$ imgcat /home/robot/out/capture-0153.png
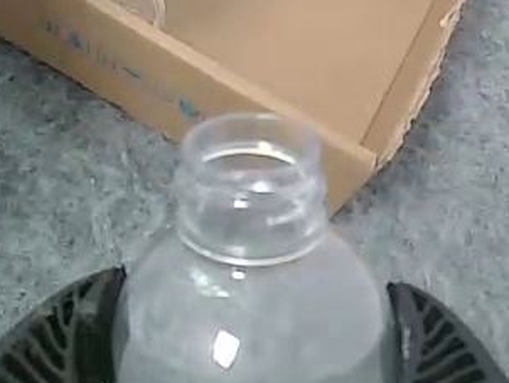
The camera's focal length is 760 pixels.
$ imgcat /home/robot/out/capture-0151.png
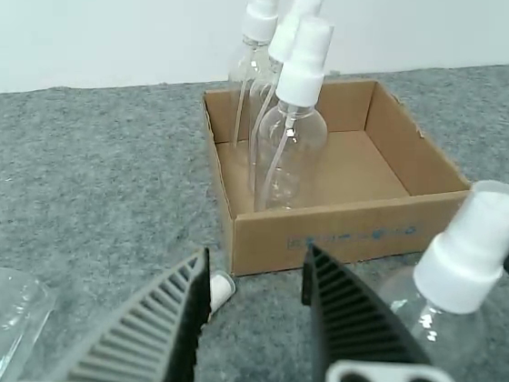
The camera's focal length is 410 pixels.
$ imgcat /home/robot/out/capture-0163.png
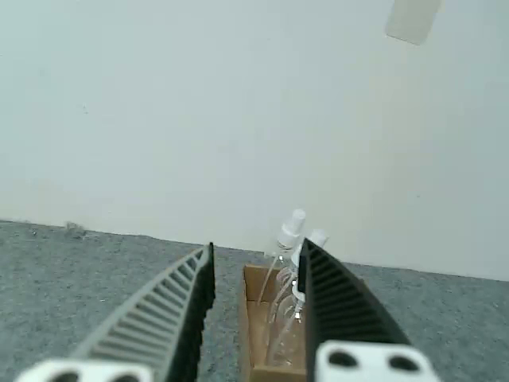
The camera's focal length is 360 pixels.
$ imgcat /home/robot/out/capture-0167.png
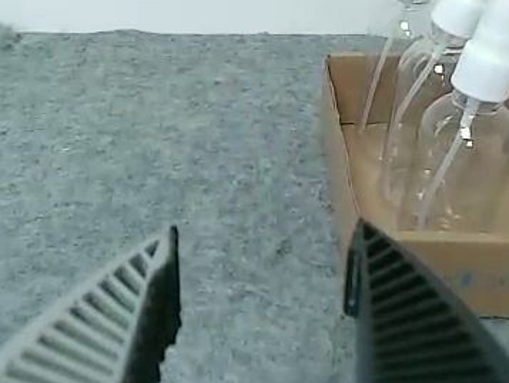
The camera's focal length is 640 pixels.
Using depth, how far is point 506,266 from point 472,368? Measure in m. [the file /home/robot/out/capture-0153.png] 0.195
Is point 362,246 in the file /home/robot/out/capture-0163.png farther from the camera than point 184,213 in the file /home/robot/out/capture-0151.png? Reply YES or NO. YES.
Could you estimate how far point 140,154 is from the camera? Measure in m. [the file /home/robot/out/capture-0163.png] 0.519
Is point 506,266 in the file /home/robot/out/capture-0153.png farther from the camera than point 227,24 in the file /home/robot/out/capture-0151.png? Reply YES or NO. NO.
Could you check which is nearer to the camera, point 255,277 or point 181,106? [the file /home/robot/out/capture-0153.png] point 255,277
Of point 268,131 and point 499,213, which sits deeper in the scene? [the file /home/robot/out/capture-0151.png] point 268,131
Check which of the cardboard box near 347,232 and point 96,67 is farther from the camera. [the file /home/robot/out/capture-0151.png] point 96,67
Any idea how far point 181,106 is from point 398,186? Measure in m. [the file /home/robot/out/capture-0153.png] 0.092
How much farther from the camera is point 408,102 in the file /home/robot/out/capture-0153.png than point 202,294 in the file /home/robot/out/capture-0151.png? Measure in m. 0.143
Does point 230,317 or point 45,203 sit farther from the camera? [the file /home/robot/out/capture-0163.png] point 45,203
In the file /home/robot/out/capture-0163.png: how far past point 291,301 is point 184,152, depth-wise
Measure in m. 0.192
